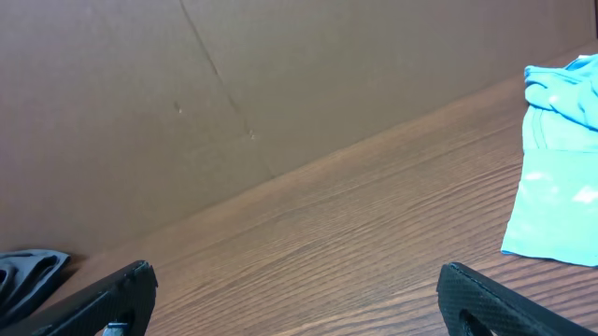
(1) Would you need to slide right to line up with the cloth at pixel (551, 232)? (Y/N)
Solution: Y.
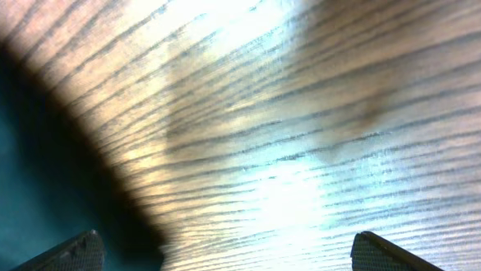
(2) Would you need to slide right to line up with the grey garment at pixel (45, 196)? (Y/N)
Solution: N.
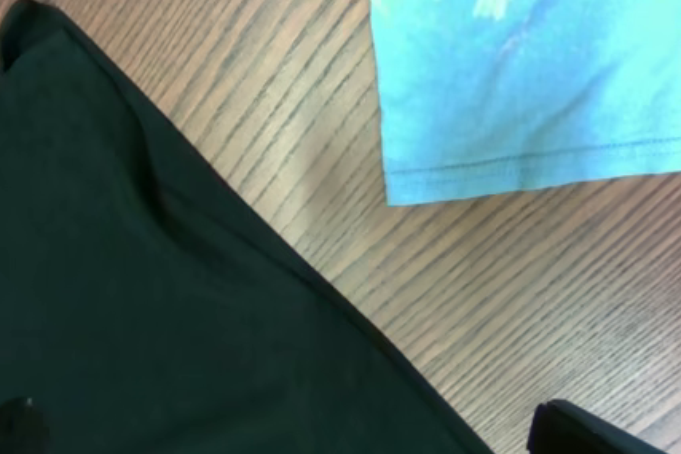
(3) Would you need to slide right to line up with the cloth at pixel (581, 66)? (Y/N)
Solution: Y.
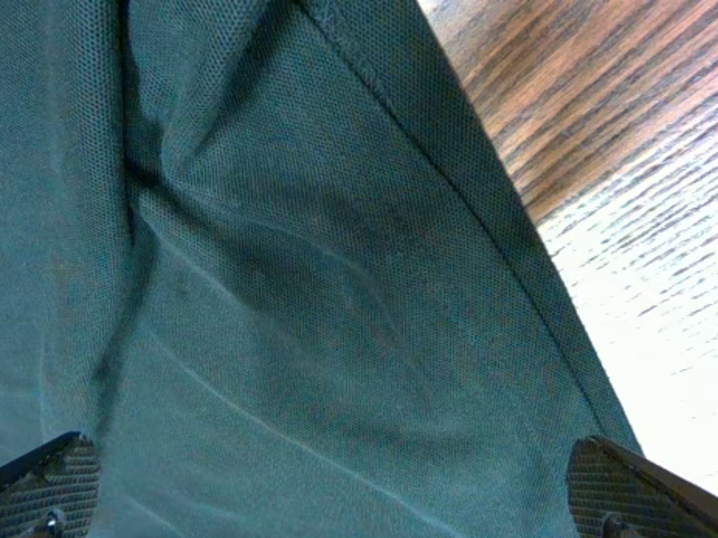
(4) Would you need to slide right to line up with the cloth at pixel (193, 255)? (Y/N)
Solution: N.
